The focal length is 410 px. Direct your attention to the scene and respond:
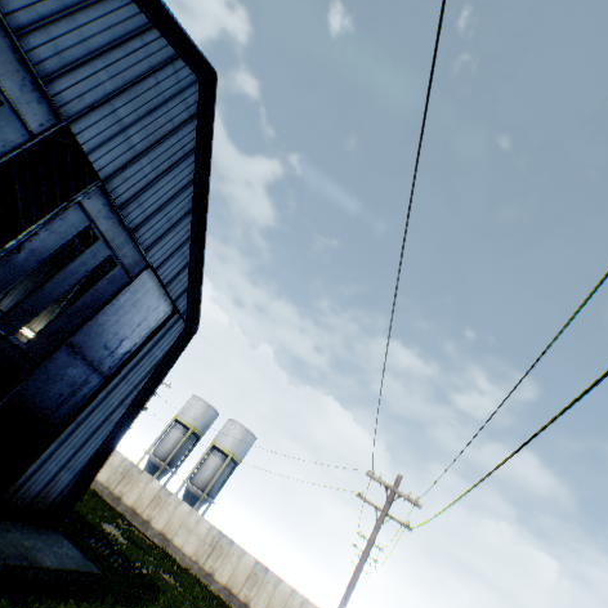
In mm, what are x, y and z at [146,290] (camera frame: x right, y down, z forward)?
(-7146, -730, 19209)

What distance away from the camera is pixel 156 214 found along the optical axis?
17687 mm

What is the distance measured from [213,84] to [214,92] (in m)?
0.29

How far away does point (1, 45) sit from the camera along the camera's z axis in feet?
34.7

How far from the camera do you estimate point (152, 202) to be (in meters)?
17.2

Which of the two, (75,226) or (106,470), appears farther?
(106,470)

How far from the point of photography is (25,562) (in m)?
15.5

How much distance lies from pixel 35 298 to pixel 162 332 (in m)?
7.44

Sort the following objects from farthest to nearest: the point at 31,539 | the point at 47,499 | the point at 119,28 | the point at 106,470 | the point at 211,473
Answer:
1. the point at 211,473
2. the point at 106,470
3. the point at 47,499
4. the point at 31,539
5. the point at 119,28

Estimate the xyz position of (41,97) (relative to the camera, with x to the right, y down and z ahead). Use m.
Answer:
(-7.53, -6.01, 11.88)

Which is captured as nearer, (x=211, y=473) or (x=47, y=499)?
(x=47, y=499)

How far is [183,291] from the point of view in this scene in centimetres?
2155

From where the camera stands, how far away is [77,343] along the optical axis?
17.3 metres

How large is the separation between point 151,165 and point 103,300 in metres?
5.78

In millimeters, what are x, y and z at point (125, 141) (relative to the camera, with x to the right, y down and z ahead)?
(-6432, -5969, 14886)

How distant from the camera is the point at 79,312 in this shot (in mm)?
16471

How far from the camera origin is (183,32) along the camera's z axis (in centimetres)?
1437

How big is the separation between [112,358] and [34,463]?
15.9ft

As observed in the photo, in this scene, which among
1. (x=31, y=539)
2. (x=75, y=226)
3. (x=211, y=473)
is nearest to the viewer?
(x=75, y=226)

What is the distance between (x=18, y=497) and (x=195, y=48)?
63.9 feet

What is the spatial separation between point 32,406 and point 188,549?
87.1 ft

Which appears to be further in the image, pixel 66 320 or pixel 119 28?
pixel 66 320

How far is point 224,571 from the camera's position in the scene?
36.3 m
